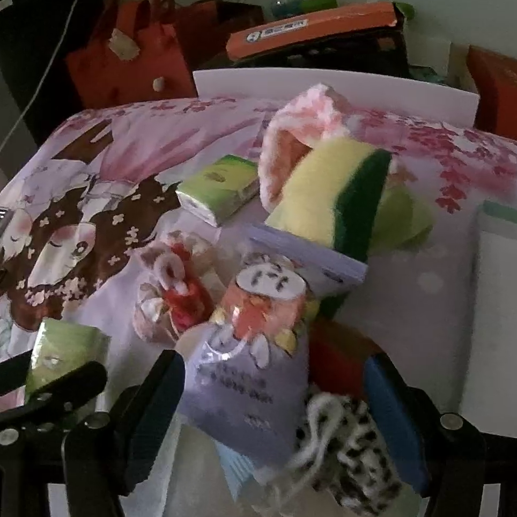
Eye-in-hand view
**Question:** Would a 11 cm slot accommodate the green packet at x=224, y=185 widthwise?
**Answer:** Yes.

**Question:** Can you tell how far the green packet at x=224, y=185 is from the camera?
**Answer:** 260 mm.

